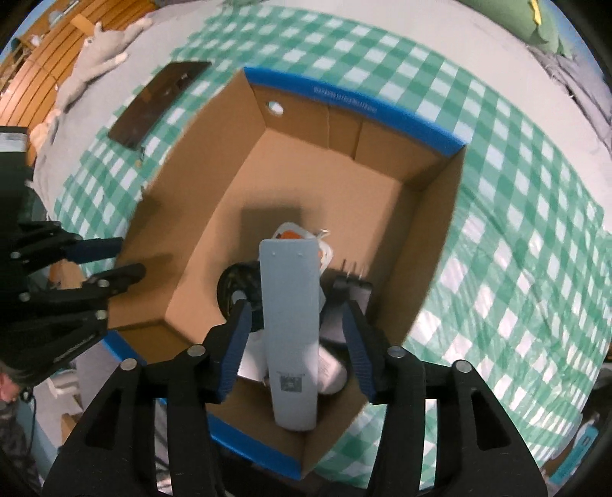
Estimate the camera's range to point (x=399, y=278). Use a full sentence. The camera's distance to point (x=399, y=278) comes out to 202 mm.
Estimate, in the real 3D scene, the distance from point (x=282, y=340) to point (x=463, y=138). Use a full sentence. Point (x=282, y=340) and point (x=463, y=138) are 336 mm apart.
Find the distance between point (x=381, y=206) and the camera. Use a full sentence. Point (x=381, y=206) lies at roughly 256 mm from the camera.
Does point (x=479, y=362) sit beyond the 500 mm mark from the camera? (yes/no) no
Distance between point (x=399, y=278) and point (x=479, y=362) please
Tell me briefly. Straight-line distance, point (x=399, y=278) to point (x=479, y=362): 177 mm.
Estimate depth: point (x=270, y=271). Use a full sentence. Point (x=270, y=271) appears at a camera distance of 155 mm.
Is the distance from the camera to point (x=463, y=138) greater than the distance to point (x=357, y=325)? (yes/no) yes
How far is point (x=282, y=340) from where the picture was taken? Use a full sentence. Measured from the camera, point (x=282, y=340) is 161 mm away.
